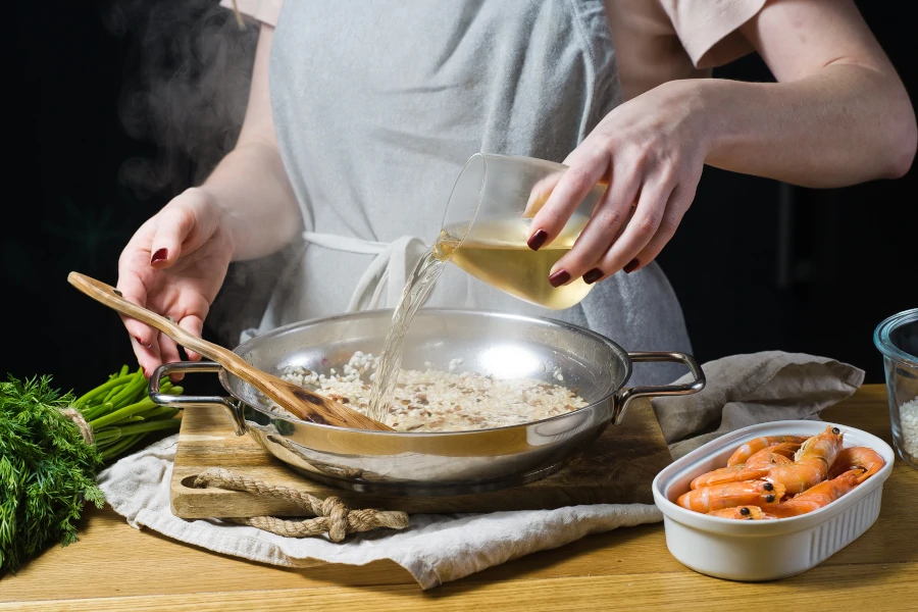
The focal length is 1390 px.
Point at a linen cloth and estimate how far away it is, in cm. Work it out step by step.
Location: (497, 529)
Edges: (130, 523), (858, 383)
Size in the image = √((858 − 130)² + (523 − 383)²) = 741 px
Real size ≈ 49.3 cm
Depth = focal length × real size ÷ size in the image = 1390 × 49.3 ÷ 741 = 92.5 cm
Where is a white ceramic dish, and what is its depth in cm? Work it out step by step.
Location: (765, 534)
Edges: (665, 528), (881, 494)
Size in the image = √((881 − 665)² + (528 − 494)²) = 219 px
Real size ≈ 13.4 cm
Depth = focal length × real size ÷ size in the image = 1390 × 13.4 ÷ 219 = 85.1 cm
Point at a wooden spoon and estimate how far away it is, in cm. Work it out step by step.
Location: (236, 364)
Edges: (67, 278), (392, 428)
Size in the image = √((392 − 67)² + (428 − 278)²) = 358 px
Real size ≈ 24.5 cm
Depth = focal length × real size ÷ size in the image = 1390 × 24.5 ÷ 358 = 95.1 cm
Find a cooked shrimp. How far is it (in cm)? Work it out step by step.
Location: (751, 466)
Edges: (690, 488), (800, 447)
Size in the image = √((800 − 690)² + (488 − 447)²) = 117 px
Real size ≈ 7.5 cm
Depth = focal length × real size ÷ size in the image = 1390 × 7.5 ÷ 117 = 89.1 cm
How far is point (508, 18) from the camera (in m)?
1.208
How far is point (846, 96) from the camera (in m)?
1.082
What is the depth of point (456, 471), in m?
0.895
